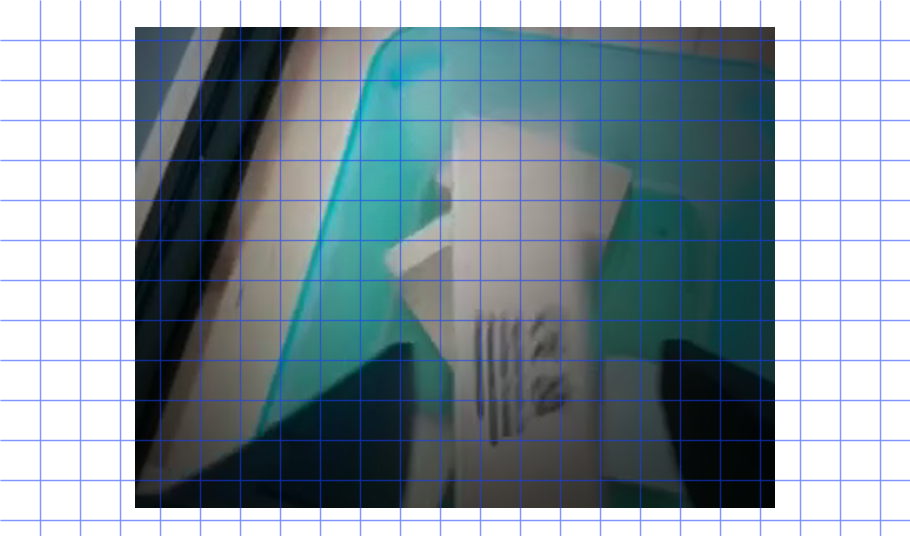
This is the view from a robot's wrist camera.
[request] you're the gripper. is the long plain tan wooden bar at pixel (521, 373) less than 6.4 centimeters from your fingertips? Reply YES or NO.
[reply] NO
